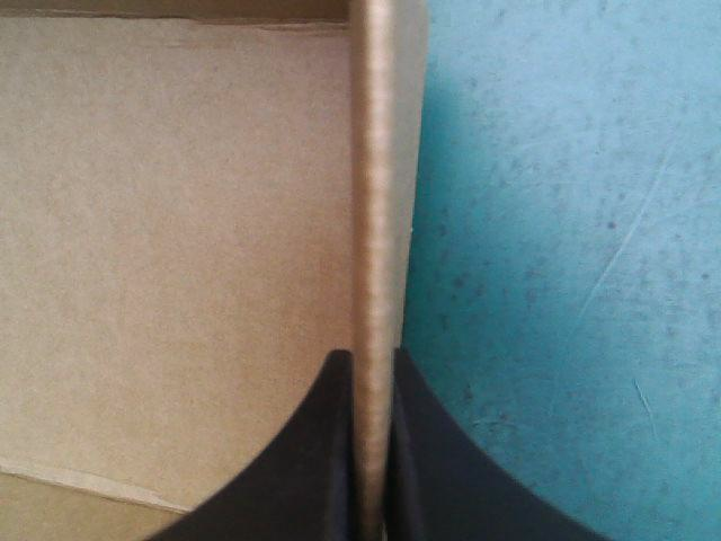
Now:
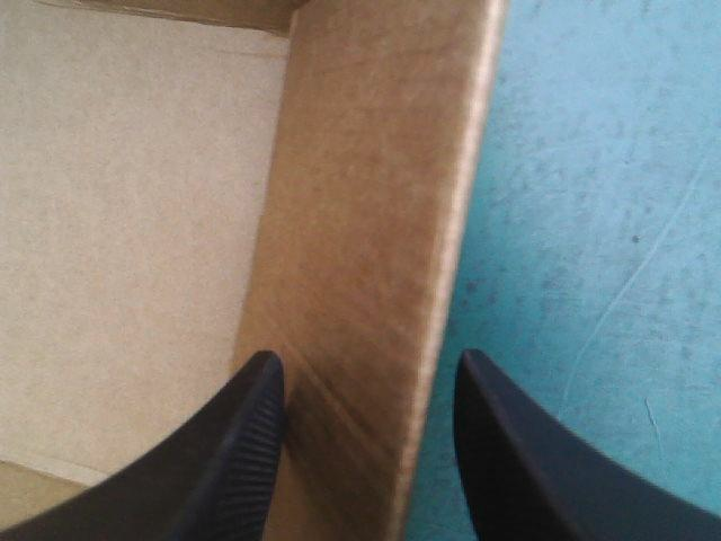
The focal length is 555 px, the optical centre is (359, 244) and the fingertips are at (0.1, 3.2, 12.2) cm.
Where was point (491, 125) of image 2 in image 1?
[467, 128]
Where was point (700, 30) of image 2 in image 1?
[657, 23]
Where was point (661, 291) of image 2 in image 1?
[641, 273]
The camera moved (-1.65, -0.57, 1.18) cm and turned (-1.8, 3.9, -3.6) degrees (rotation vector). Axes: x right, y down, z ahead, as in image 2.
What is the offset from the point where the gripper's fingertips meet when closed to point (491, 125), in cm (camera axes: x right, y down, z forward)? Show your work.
In image 1: (467, 128)
Lens distortion: small
With the camera's turn undone = (467, 128) rotated by (1.8, -3.9, 3.6) degrees = (436, 117)
Disparity in x = 436 - 491 = -55 px
Pixels from centre = 436 - 359 = 77 px
Depth = (focal length * move right - pixels from centre * move ahead) / disparity = (555 * (-1.65) - 77 * 1.18) / (-55) = (-915.75 - 90.86) / (-55) = -1006.61 / (-55) = 18.3 cm
Right of the camera = (x - centre x) * depth / focal length = (491 - 359) * 18.3 / 555 = 4.4 cm
Down from the camera = (y - centre y) * depth / focal length = (125 - 244) * 18.3 / 555 = -3.9 cm
From the fingertips = (right, down, depth) - fingertips = (4.4, -3.9, 18.3) - (0.1, 3.2, 12.2) = (4.3, -7.1, 6.1) cm
Between the fingers? no
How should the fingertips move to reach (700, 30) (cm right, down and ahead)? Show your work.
In image 1: (657, 23)
Lens distortion: small
With the camera's turn undone = (657, 23) rotated by (1.8, -3.9, 3.6) degrees = (627, 28)
Disparity in x = 627 - 700 = -73 px
Pixels from centre = 627 - 359 = 268 px
Depth = (focal length * move right - pixels from centre * move ahead) / disparity = (555 * (-1.65) - 268 * 1.18) / (-73) = (-915.75 - 316.24) / (-73) = -1231.99 / (-73) = 16.9 cm
Right of the camera = (x - centre x) * depth / focal length = (700 - 359) * 16.9 / 555 = 10.4 cm
Down from the camera = (y - centre y) * depth / focal length = (30 - 244) * 16.9 / 555 = -6.5 cm
From the fingertips = (right, down, depth) - fingertips = (10.4, -6.5, 16.9) - (0.1, 3.2, 12.2) = (10.3, -9.7, 4.7) cm
Between the fingers? no
